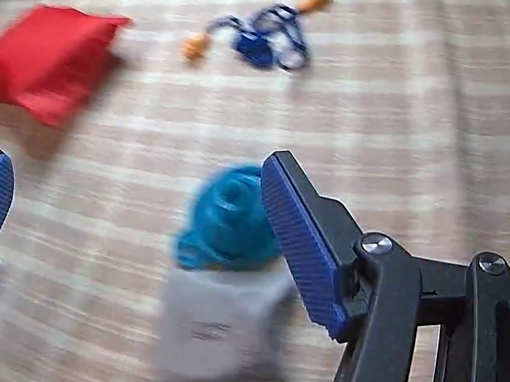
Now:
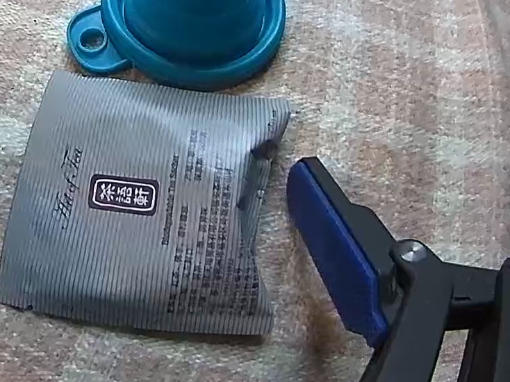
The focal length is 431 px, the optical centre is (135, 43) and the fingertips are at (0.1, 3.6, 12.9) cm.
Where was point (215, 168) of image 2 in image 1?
[258, 315]
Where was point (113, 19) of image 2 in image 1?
[196, 238]
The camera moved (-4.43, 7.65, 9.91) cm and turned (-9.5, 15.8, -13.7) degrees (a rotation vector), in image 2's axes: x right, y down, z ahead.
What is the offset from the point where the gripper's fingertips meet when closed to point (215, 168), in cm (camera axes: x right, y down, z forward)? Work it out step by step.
In image 1: (258, 315)
Lens distortion: too large to triangulate
Estimated depth ≈ 10.5 cm
Right of the camera ≈ 2.1 cm
Down from the camera ≈ 3.2 cm
From the fingertips = (right, down, depth) − fingertips = (2.1, 3.2, 10.5) − (0.1, 3.6, 12.9) = (2.0, -0.4, -2.4) cm
Between the fingers? maybe
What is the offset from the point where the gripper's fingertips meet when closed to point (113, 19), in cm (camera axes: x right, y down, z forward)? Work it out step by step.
In image 1: (196, 238)
Lens distortion: too large to triangulate
Estimated depth ≈ 13.7 cm
Right of the camera = (x − centre x) × depth / focal length = (113 − 135) × 13.7 / 431 = -0.7 cm
Down from the camera = (y − centre y) × depth / focal length = (19 − 43) × 13.7 / 431 = -0.8 cm
From the fingertips = (right, down, depth) − fingertips = (-0.7, -0.8, 13.7) − (0.1, 3.6, 12.9) = (-0.8, -4.4, 0.8) cm
Between the fingers? no
